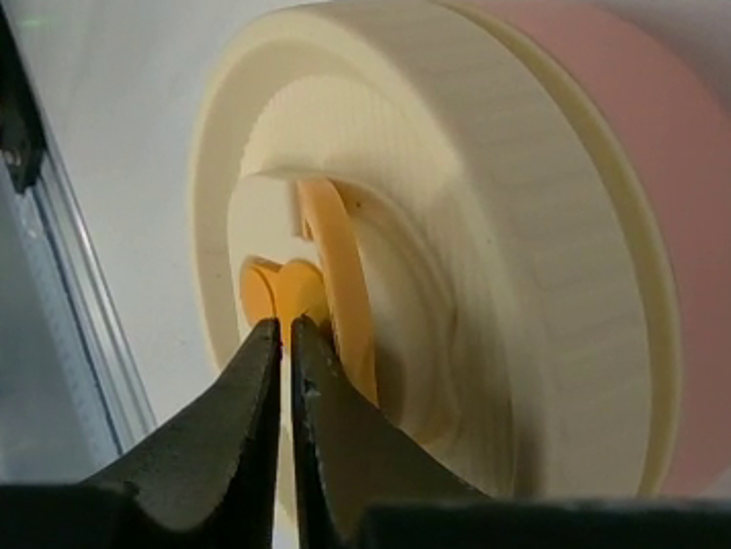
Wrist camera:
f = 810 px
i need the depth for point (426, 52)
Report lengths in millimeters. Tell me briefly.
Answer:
118 mm.
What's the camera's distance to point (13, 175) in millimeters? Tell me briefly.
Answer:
I'd estimate 536 mm.
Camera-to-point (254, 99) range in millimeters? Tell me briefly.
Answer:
159 mm from the camera.
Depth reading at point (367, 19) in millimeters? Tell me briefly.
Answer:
The camera is 124 mm from point (367, 19).
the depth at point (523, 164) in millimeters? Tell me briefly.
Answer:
I'd say 110 mm.
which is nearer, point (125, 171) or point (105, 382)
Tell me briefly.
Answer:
It's point (125, 171).
